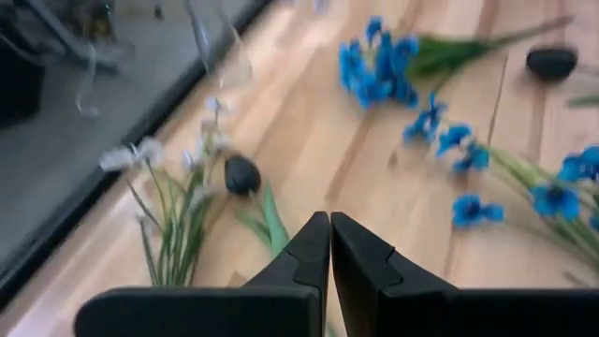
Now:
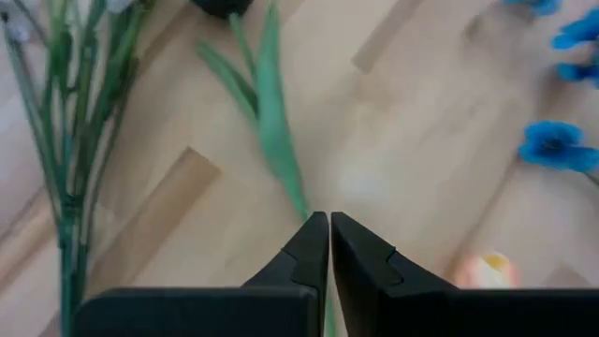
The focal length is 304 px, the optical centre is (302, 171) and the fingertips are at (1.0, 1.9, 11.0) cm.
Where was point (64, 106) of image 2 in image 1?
[169, 260]
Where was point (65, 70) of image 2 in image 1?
[170, 241]
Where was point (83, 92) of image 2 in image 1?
[178, 251]
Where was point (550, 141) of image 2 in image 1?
[469, 208]
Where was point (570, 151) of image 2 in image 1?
[482, 210]
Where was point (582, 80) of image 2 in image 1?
[469, 167]
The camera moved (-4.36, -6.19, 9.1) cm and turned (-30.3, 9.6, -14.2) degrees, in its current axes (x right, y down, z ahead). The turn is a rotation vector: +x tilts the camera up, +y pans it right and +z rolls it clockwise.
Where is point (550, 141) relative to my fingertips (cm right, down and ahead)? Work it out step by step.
Match in image 1: (469, 208)
Lens distortion: small
Without the rotation = (469, 208) rotated by (30.3, -9.6, 14.2) degrees = (419, 79)
Parallax in x = 419 - 550 = -131 px
Pixels from centre = 419 - 302 = 117 px
Depth = (focal length * move right - pixels from centre * move ahead) / parallax = (304 * (-4.36) - 117 * 9.1) / (-131) = (-1325.44 - 1064.7) / (-131) = -2390.14 / (-131) = 18.2 cm
Right of the camera ≈ 15.1 cm
Down from the camera ≈ -1.8 cm
Offset = (right, down, depth) - fingertips = (15.1, -1.8, 18.2) - (1.0, 1.9, 11.0) = (14.1, -3.7, 7.2) cm
If I closed now, would that point be between the fingertips? no
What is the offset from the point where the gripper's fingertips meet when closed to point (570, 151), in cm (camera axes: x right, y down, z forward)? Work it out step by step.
Match in image 1: (482, 210)
Lens distortion: small
Without the rotation = (482, 210) rotated by (30.3, -9.6, 14.2) degrees = (429, 84)
Parallax in x = 429 - 570 = -141 px
Pixels from centre = 429 - 302 = 127 px
Depth = (focal length * move right - pixels from centre * move ahead) / parallax = (304 * (-4.36) - 127 * 9.1) / (-141) = (-1325.44 - 1155.7) / (-141) = -2481.14 / (-141) = 17.6 cm
Right of the camera ≈ 15.7 cm
Down from the camera ≈ -1.2 cm
Offset = (right, down, depth) - fingertips = (15.7, -1.2, 17.6) - (1.0, 1.9, 11.0) = (14.7, -3.1, 6.6) cm
If I closed now, would that point be between the fingertips? no
